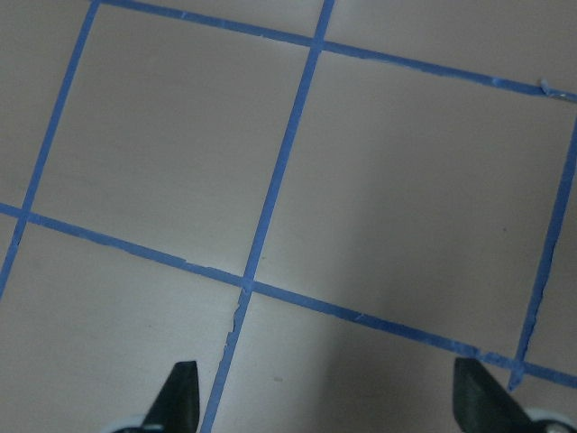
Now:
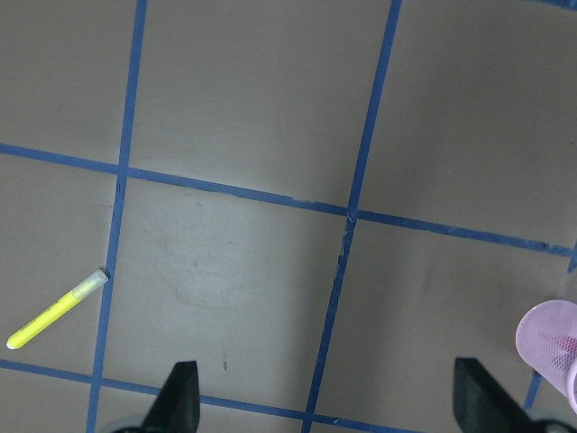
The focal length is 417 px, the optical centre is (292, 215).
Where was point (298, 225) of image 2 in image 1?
[189, 291]
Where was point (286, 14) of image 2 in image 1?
[199, 77]
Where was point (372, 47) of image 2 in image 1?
[281, 112]
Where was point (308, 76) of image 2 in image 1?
[215, 136]
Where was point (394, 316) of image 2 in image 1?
[288, 416]
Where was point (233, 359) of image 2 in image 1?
out of view
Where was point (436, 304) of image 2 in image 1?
[339, 408]
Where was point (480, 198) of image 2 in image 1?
[393, 282]
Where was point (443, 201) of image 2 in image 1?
[350, 282]
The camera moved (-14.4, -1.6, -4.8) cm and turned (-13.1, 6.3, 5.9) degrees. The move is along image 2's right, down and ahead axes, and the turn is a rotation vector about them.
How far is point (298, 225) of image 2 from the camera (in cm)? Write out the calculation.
In image 1: (189, 291)
Lens distortion: small
Corrected for the turn = (189, 291) rotated by (13.1, -6.3, -5.9) degrees = (145, 208)
Disparity in x = 145 − 298 = -153 px
Pixels from centre = 145 − 292 = -147 px
Depth = (focal length × move right − pixels from centre × move ahead) ÷ disparity = (417 × (-14.4) − (-147) × (-4.8)) ÷ (-153) = (-6004.8 − 705.6) ÷ (-153) = -6710.4 ÷ (-153) = 43.9 cm
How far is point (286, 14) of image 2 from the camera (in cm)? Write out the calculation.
In image 1: (199, 77)
Lens distortion: small
Corrected for the turn = (199, 77) rotated by (13.1, -6.3, -5.9) degrees = (114, -32)
Disparity in x = 114 − 286 = -172 px
Pixels from centre = 114 − 292 = -178 px
Depth = (focal length × move right − pixels from centre × move ahead) ÷ disparity = (417 × (-14.4) − (-178) × (-4.8)) ÷ (-172) = (-6004.8 − 854.4) ÷ (-172) = -6859.2 ÷ (-172) = 39.9 cm
